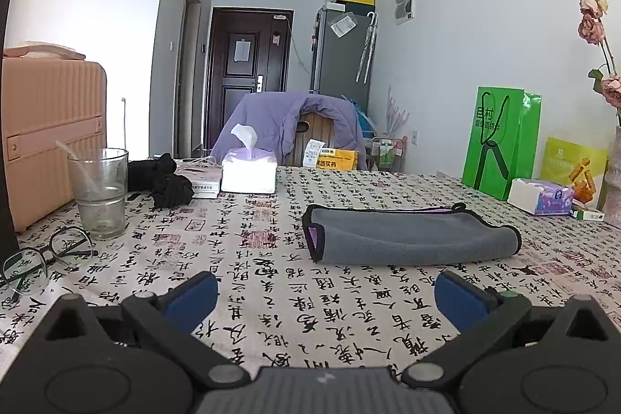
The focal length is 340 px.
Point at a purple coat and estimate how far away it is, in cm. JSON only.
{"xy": [271, 113], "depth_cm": 123.0}
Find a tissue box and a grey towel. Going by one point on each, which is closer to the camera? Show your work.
Tissue box: at (248, 171), depth ≈ 61.5 cm
Grey towel: at (370, 239), depth ≈ 40.3 cm
Depths: 40.3 < 61.5
Closer: grey towel
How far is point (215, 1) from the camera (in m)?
4.28
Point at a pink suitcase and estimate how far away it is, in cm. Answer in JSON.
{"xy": [50, 99], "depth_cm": 35.7}
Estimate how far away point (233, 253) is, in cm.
39.8
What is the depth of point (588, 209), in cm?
67.0
